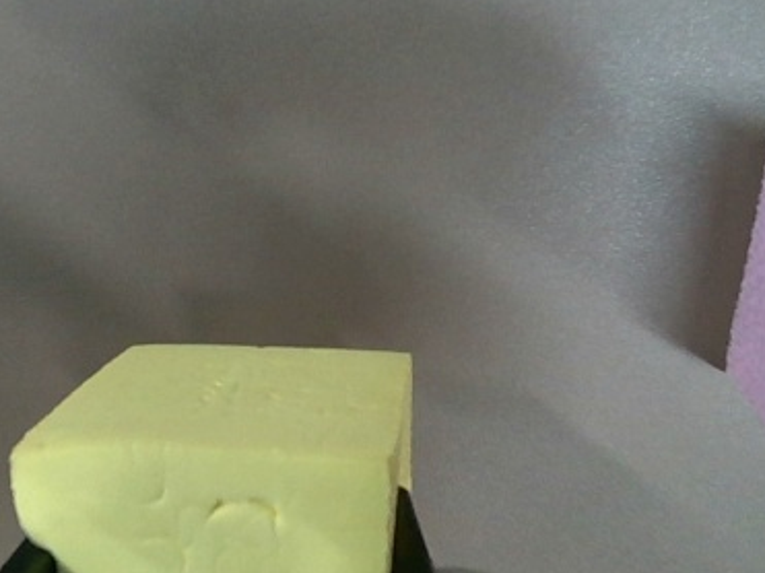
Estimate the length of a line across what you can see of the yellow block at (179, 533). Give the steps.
Real size ≈ 5.7 cm
Edges: (27, 533), (392, 533)
Size in pixels = 392 - 27 = 365 px
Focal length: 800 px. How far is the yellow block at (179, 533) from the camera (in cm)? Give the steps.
Depth = focal length × real size / size in pixels = 800 × 5.7 / 365 = 12.5 cm
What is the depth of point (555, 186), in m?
0.199
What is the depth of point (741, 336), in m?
0.187
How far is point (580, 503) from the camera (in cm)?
21.2
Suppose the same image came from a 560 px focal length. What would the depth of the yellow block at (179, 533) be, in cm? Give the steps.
Depth = focal length × real size / size in pixels = 560 × 5.7 / 365 = 8.7 cm
